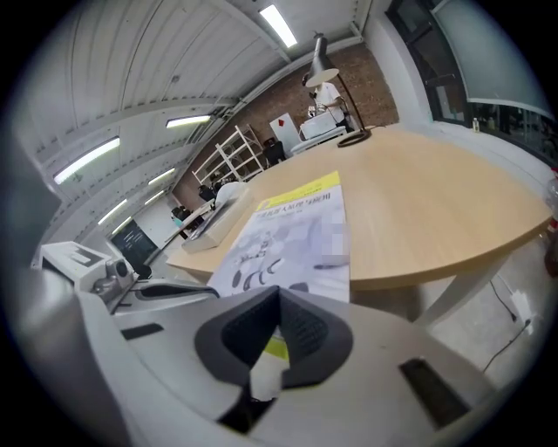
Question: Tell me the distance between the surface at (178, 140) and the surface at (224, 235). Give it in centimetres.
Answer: 484.8 cm.

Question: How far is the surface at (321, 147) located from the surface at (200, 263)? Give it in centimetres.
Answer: 79.8 cm.

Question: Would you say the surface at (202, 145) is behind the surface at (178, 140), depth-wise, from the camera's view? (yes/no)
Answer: Yes.

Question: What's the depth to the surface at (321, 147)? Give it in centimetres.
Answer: 68.7 cm.

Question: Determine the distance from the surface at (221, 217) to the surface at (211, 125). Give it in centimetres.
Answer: 444.0 cm.

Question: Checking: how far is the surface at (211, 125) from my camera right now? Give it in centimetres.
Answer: 314.2 cm.

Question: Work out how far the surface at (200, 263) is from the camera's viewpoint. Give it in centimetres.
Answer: 27.2 cm.

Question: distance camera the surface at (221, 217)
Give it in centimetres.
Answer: 33.0 cm.

